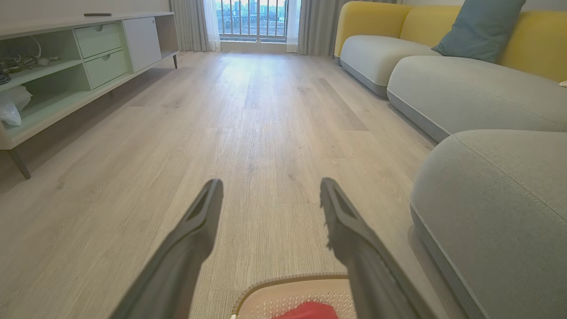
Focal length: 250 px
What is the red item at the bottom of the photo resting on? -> The red item is resting on a beige, textured tray-like object.
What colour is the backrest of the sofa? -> The backrest of the sofa is yellow.
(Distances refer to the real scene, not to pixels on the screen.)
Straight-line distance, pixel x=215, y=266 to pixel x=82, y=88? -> roughly 44.8 in
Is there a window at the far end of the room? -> Yes, there is.
